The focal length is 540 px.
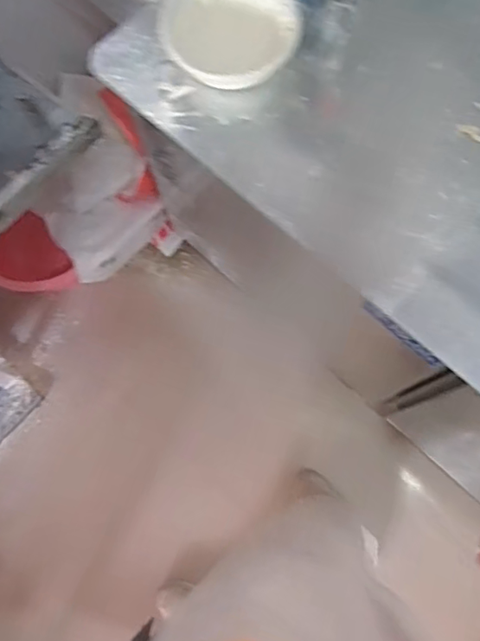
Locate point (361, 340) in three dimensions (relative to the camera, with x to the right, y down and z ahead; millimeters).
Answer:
(340, 55, 1502)

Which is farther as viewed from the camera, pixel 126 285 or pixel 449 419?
pixel 126 285

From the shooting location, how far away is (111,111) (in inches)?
48.33

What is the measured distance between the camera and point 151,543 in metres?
1.545

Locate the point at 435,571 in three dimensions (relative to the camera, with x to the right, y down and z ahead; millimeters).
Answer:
(498, 637, 1380)

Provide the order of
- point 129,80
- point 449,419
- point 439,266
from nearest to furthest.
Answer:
point 439,266 → point 129,80 → point 449,419

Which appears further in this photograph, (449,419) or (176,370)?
(176,370)

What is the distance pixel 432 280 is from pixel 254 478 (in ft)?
3.219

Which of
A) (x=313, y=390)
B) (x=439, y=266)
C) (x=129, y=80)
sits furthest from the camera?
(x=313, y=390)

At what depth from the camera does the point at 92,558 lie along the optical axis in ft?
5.037

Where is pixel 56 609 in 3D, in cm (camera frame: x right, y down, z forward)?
(-49.1, 77.5, 149.3)

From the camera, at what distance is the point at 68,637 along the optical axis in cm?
147.2

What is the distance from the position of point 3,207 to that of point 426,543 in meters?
1.282

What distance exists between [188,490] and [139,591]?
0.290 m

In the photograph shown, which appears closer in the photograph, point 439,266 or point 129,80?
point 439,266

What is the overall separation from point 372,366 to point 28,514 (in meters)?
1.034

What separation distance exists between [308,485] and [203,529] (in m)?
0.316

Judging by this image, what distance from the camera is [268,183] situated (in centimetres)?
78.9

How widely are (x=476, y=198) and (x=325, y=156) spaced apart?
8.79 inches

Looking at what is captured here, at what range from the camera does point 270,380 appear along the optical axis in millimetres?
1568

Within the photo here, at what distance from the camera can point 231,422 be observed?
158.5cm

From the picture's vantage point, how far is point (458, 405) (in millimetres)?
1380

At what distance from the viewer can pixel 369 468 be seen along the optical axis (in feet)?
4.924
